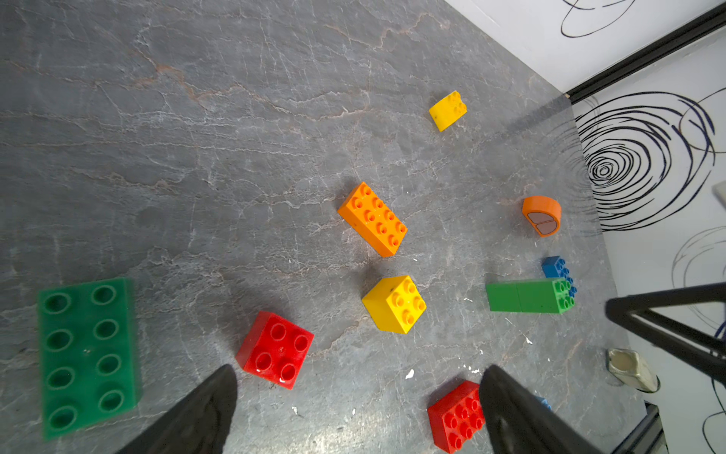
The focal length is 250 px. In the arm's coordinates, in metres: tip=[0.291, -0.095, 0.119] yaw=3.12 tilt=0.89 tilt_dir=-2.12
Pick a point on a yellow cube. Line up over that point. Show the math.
Yellow cube: pixel (394, 304)
Where the gripper would land: (299, 347)
Offset right in the image ≈ 0.076 m
Offset up in the image ≈ 0.024 m
Image right, in the arm's axes = (cos(yaw), sin(yaw)) = (cos(3.12), sin(3.12)) = (-1.000, 0.022)
Image up, in the arm's axes = (-sin(yaw), cos(yaw)) = (-0.022, -1.000)
Move = offset right · image right + offset up · image up = 0.076 · (-1.000, 0.022) + 0.024 · (-0.022, -1.000) = (-0.077, -0.022) m
New position = tip + move = (0.291, -0.095) + (-0.077, -0.022) = (0.214, -0.117) m
Distance to move = √((-0.077)² + (-0.022)²) = 0.080 m
Lined up before moving (within 0.02 m)? 0.080 ≥ 0.02, so no
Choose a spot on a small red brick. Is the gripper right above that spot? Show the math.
Small red brick: pixel (274, 349)
Where the gripper would land: (299, 347)
Offset right in the image ≈ -0.014 m
Offset up in the image ≈ 0.000 m
Image right, in the arm's axes = (cos(yaw), sin(yaw)) = (cos(3.12), sin(3.12)) = (-1.000, 0.022)
Image up, in the arm's axes = (-sin(yaw), cos(yaw)) = (-0.022, -1.000)
Move = offset right · image right + offset up · image up = -0.014 · (-1.000, 0.022) + 0.000 · (-0.022, -1.000) = (0.014, 0.000) m
New position = tip + move = (0.291, -0.095) + (0.014, 0.000) = (0.305, -0.095) m
Distance to move = √(0.014² + 0.000²) = 0.014 m
Lined up (within 0.02 m)? 0.014 < 0.02, so yes
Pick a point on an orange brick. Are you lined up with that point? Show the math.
Orange brick: pixel (373, 218)
Where the gripper would land: (299, 347)
Offset right in the image ≈ 0.069 m
Offset up in the image ≈ 0.094 m
Image right, in the arm's axes = (cos(yaw), sin(yaw)) = (cos(3.12), sin(3.12)) = (-1.000, 0.022)
Image up, in the arm's axes = (-sin(yaw), cos(yaw)) = (-0.022, -1.000)
Move = offset right · image right + offset up · image up = 0.069 · (-1.000, 0.022) + 0.094 · (-0.022, -1.000) = (-0.071, -0.092) m
New position = tip + move = (0.291, -0.095) + (-0.071, -0.092) = (0.220, -0.187) m
Distance to move = √((-0.071)² + (-0.092)²) = 0.116 m
Lined up (within 0.02 m)? 0.116 ≥ 0.02, so no
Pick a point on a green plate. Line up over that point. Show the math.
Green plate: pixel (89, 353)
Where the gripper would land: (299, 347)
Offset right in the image ≈ -0.098 m
Offset up in the image ≈ 0.003 m
Image right, in the arm's axes = (cos(yaw), sin(yaw)) = (cos(3.12), sin(3.12)) = (-1.000, 0.022)
Image up, in the arm's axes = (-sin(yaw), cos(yaw)) = (-0.022, -1.000)
Move = offset right · image right + offset up · image up = -0.098 · (-1.000, 0.022) + 0.003 · (-0.022, -1.000) = (0.098, -0.005) m
New position = tip + move = (0.291, -0.095) + (0.098, -0.005) = (0.389, -0.100) m
Distance to move = √(0.098² + (-0.005)²) = 0.098 m
Lined up before moving (within 0.02 m)? 0.098 ≥ 0.02, so no
